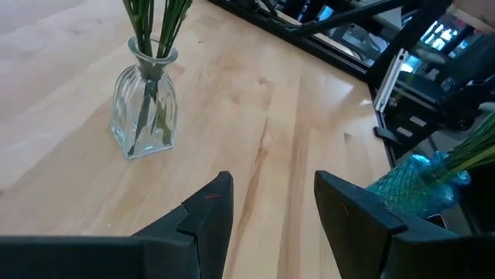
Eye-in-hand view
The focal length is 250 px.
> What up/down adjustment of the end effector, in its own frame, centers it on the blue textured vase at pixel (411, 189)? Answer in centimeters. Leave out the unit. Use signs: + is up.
-6.6
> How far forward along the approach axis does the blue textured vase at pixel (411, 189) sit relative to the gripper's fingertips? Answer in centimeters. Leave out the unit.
10.9
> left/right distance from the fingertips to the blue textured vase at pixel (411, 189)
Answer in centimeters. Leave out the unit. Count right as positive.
+14.2
